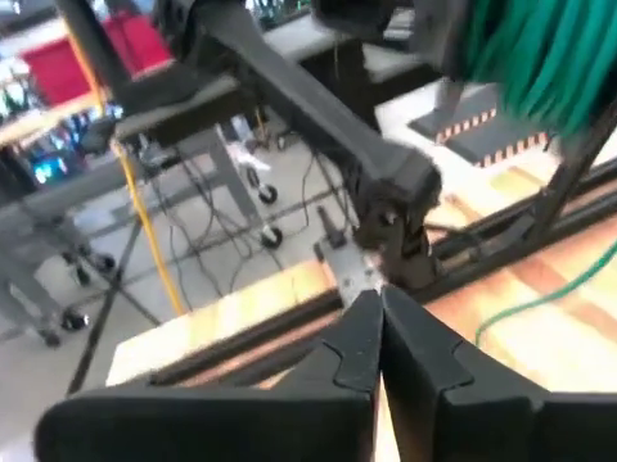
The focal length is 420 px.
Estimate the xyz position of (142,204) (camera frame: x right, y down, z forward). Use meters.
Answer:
(-0.329, -0.052, 0.860)

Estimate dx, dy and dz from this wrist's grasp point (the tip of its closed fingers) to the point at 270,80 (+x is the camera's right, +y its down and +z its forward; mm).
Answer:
(-54, -161, 285)

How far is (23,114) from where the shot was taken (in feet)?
5.86

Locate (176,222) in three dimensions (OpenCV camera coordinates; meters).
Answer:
(-0.910, -0.056, 2.990)

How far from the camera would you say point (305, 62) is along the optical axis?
26.22 inches

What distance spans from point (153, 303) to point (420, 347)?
2337 millimetres

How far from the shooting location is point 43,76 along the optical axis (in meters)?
1.63

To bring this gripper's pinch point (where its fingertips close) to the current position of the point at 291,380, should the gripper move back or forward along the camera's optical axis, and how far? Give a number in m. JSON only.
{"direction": "back", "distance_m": 0.047}

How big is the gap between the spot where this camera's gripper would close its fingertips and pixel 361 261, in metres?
0.41

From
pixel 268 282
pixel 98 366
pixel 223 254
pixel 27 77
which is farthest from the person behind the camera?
pixel 223 254

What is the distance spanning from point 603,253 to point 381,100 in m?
0.45

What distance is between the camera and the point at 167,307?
84.95 inches

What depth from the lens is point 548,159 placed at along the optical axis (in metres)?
0.58

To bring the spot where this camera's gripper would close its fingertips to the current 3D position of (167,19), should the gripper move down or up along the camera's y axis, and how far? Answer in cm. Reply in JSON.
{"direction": "up", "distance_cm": 21.4}

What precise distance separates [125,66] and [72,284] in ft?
8.13

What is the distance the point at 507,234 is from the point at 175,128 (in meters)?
0.55

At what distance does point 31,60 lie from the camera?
160.1cm

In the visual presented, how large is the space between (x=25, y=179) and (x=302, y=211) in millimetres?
1445

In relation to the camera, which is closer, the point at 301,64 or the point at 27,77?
the point at 301,64

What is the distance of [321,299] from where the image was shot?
1.619ft

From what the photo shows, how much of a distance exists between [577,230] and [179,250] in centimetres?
245.9

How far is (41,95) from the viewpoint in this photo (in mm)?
1692

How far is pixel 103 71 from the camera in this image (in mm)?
715

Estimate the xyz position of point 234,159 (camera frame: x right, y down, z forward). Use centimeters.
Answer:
(-35.5, -34.6, 207.2)

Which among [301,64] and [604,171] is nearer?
[604,171]

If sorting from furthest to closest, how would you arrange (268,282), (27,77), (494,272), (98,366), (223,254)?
1. (223,254)
2. (98,366)
3. (27,77)
4. (268,282)
5. (494,272)
